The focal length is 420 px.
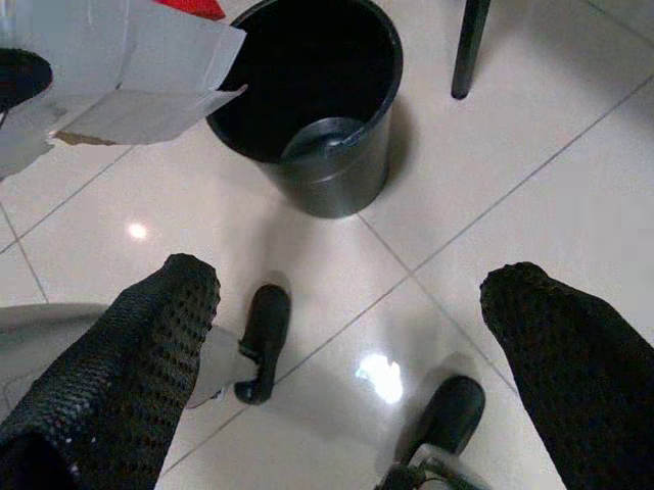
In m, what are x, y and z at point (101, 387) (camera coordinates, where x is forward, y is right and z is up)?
(0.059, -0.032, -0.021)

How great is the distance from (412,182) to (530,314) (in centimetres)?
60.7

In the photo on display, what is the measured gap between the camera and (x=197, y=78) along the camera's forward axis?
0.357 metres

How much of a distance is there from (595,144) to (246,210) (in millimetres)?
563

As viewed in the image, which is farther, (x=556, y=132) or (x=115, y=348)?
(x=556, y=132)

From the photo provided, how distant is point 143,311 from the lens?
2.88 inches

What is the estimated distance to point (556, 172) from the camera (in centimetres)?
63.6

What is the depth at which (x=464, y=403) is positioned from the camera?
1.831 ft

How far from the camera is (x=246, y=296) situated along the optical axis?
681mm

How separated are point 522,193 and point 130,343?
0.666 metres

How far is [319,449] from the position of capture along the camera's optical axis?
60.5cm

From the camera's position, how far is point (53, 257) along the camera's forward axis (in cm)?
77.1

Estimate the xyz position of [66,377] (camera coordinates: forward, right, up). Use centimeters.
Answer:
(6.1, -3.8, -2.0)

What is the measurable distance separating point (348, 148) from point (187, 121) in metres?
0.170

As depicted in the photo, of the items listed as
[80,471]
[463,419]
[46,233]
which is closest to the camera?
[80,471]

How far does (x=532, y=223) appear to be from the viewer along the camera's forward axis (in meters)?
0.625

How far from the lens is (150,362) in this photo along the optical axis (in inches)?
2.71

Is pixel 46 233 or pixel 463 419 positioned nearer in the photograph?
pixel 463 419

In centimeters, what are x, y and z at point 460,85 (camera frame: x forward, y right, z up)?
(67.0, 21.3, 25.1)

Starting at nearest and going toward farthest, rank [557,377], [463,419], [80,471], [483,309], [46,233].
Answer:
[80,471] < [557,377] < [483,309] < [463,419] < [46,233]

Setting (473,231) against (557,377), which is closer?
(557,377)

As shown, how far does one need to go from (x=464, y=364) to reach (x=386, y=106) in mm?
381

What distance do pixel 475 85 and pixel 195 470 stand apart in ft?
2.479
